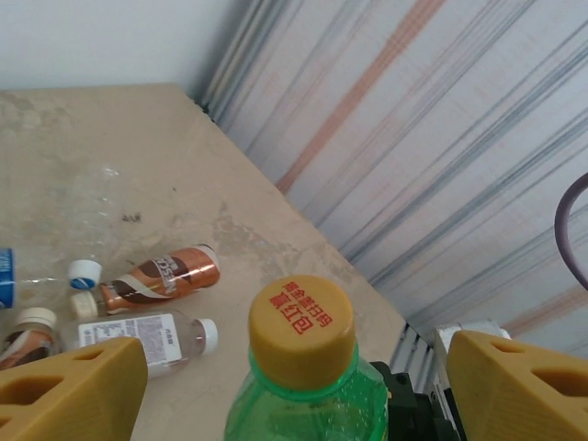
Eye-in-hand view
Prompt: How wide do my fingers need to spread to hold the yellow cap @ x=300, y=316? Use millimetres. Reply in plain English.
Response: The yellow cap @ x=300, y=316 has a width of 29 millimetres.

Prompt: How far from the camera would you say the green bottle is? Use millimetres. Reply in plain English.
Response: The z-distance from the camera to the green bottle is 97 millimetres.

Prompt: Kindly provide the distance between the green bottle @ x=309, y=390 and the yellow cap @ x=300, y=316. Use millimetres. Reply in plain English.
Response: The green bottle @ x=309, y=390 and the yellow cap @ x=300, y=316 are 20 millimetres apart.

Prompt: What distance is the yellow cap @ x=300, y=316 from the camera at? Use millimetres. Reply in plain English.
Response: The distance from the camera to the yellow cap @ x=300, y=316 comes out to 98 millimetres.

